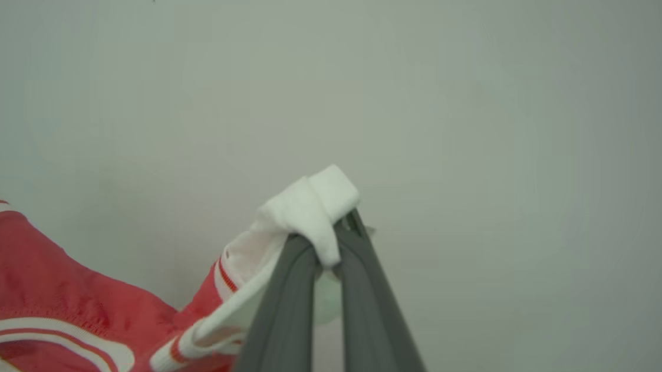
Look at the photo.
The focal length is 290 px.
Roughly how far is the spot at pixel (310, 72) from the spot at pixel (486, 73) in the actual scene?
=> 16.7 cm
Can you tell how far the spot at pixel (574, 219) is from the camera?
=> 27.5 cm
Compare the depth of the spot at pixel (217, 104) and the spot at pixel (486, 73); which is closer to the camera?
=> the spot at pixel (486, 73)
From where this photo was taken, how far away is the spot at pixel (534, 110)?
=> 25.9 cm
i need the depth for the spot at pixel (401, 22)
=> 27.4 cm
